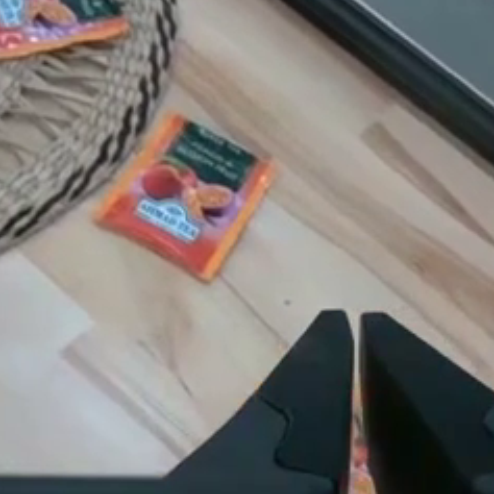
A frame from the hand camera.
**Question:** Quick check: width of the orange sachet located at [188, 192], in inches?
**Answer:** about 2.5 inches

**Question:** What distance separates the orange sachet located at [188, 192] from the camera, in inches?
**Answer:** about 13.5 inches

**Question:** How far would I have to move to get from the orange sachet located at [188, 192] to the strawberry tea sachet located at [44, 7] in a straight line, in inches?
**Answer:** about 5.2 inches

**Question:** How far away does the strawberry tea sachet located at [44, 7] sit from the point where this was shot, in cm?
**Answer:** about 36.5 centimeters

